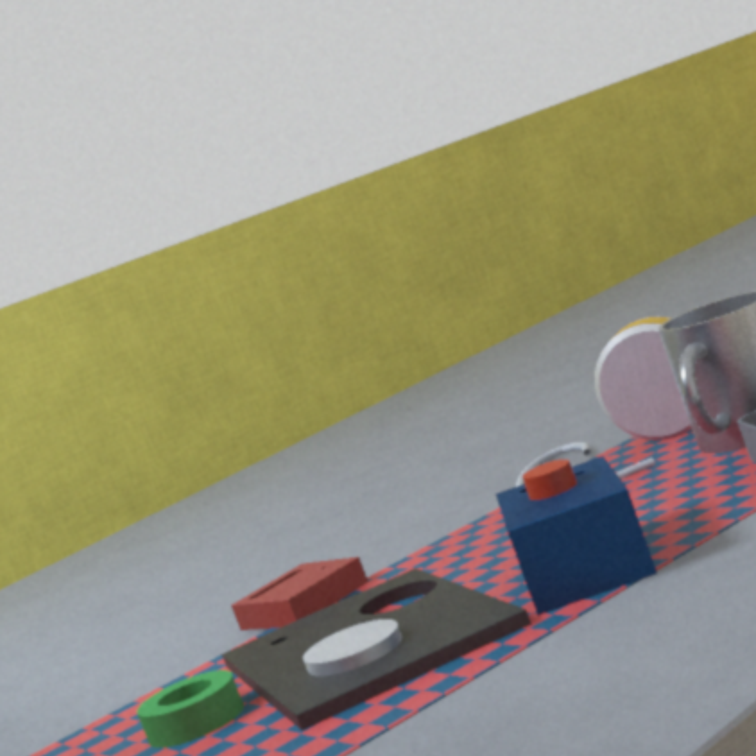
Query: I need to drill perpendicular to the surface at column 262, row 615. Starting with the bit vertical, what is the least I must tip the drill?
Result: ~90°.
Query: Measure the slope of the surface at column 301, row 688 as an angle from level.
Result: ~0°.
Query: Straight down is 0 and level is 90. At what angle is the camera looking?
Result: ~83°.
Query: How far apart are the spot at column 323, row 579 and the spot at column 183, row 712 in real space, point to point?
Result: ~199 mm.
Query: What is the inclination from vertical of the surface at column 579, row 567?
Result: ~0°.
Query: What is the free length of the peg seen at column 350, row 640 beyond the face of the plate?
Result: ~8 mm.
